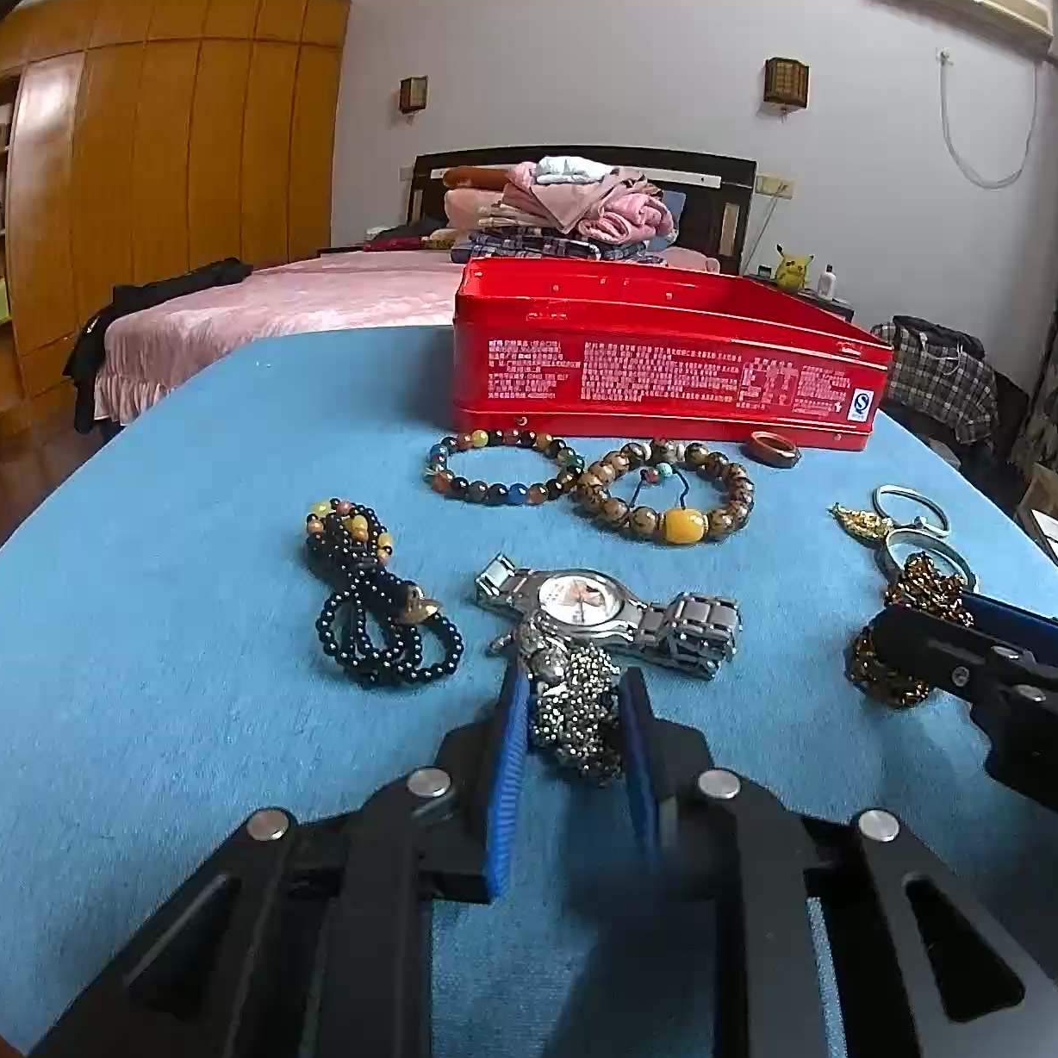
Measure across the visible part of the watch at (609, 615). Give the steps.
Actual span ≈ 7.4 cm
Opposite edges: (475, 587), (735, 642)
Span in the image = sqrt((735 - 475)^2 + (642 - 587)^2) = 266 px
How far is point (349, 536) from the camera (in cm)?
15.5
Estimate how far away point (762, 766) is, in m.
0.114
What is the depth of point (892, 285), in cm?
180.1
